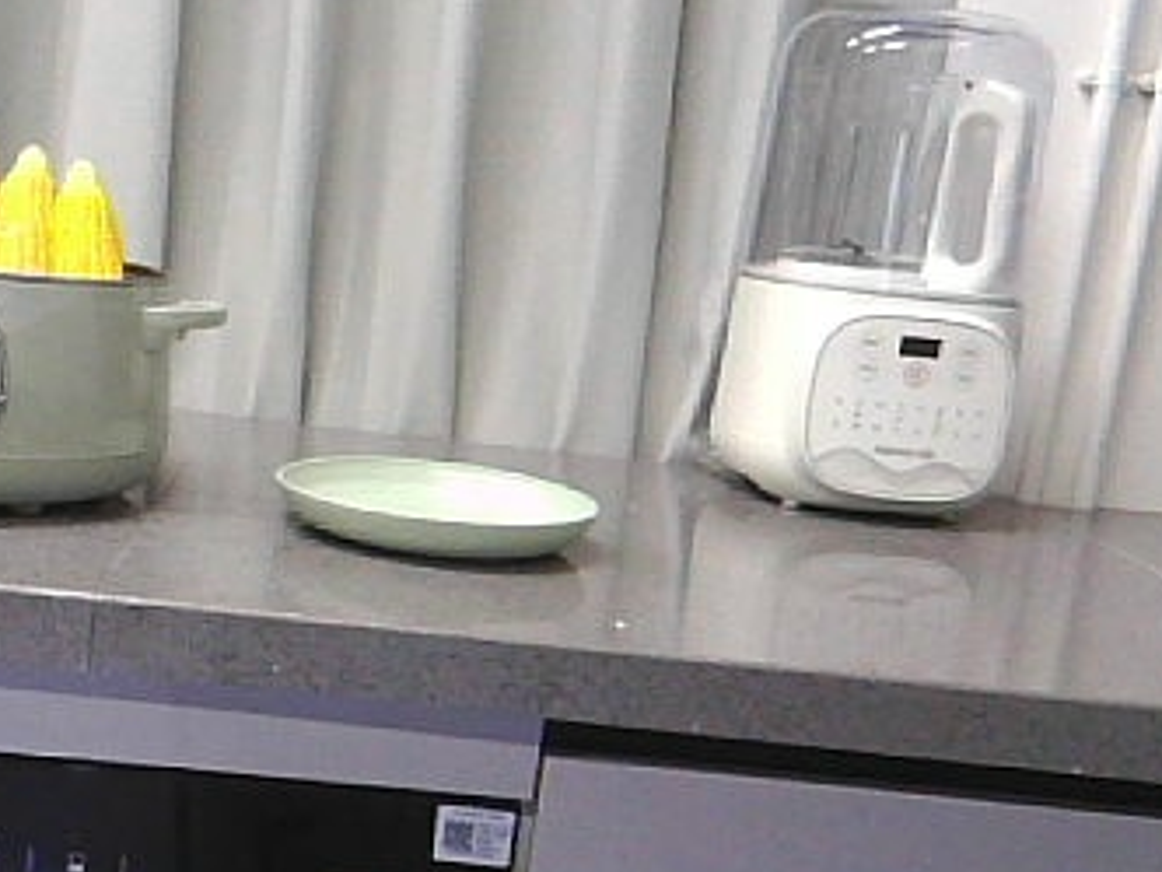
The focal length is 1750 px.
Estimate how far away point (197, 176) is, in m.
1.43
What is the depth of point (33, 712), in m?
0.86
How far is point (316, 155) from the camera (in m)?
1.40
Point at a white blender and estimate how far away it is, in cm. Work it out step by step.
Location: (883, 264)
Edges: (850, 508), (907, 11)
Span in pixels = sqrt((907 - 850)^2 + (508 - 11)^2) = 500 px
Real span ≈ 35.7 cm
Depth = focal length * real span / span in pixels = 1750 * 35.7 / 500 = 125.0 cm
